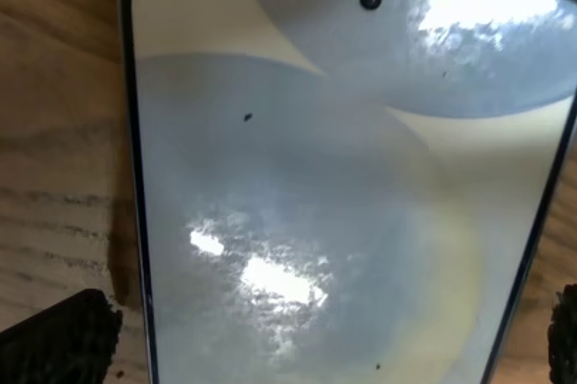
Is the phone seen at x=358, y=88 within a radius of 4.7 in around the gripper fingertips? yep
